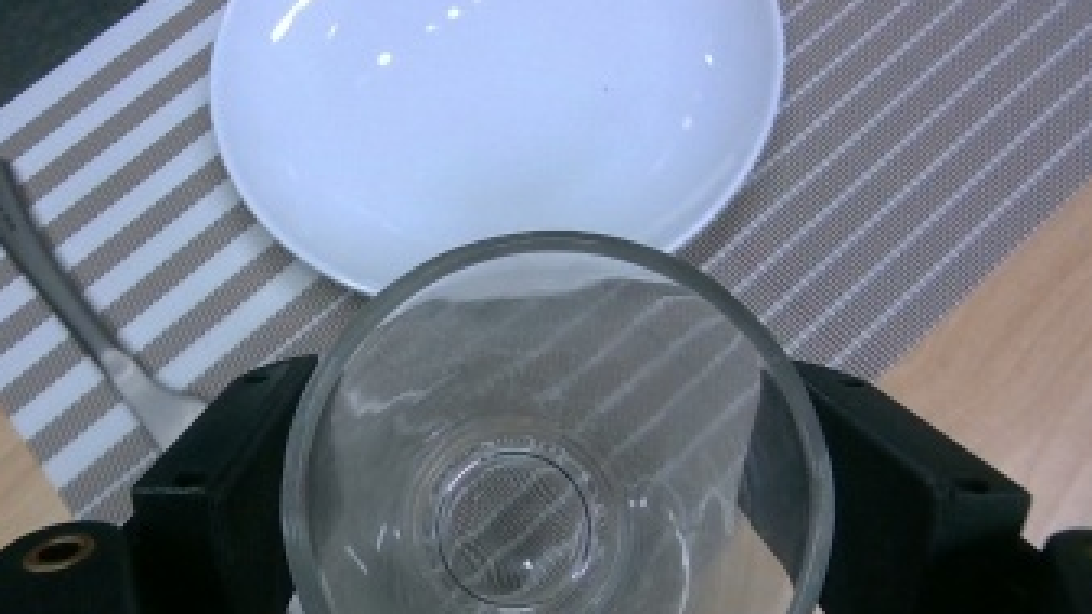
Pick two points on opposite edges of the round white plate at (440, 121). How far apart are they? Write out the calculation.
Actual span ≈ 18.7 cm
Edge pixels: (219, 142), (762, 142)
Span in the image = 762 − 219 = 543 px
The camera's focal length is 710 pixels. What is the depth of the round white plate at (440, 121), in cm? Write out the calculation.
Depth = focal length × actual span ÷ span in the image = 710 × 18.7 ÷ 543 = 24.5 cm
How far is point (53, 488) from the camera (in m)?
0.239
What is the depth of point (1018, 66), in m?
0.247
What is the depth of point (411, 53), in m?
0.266
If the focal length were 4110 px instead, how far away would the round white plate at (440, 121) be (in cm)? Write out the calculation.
Depth = focal length × actual span ÷ span in the image = 4110 × 18.7 ÷ 543 = 141.5 cm
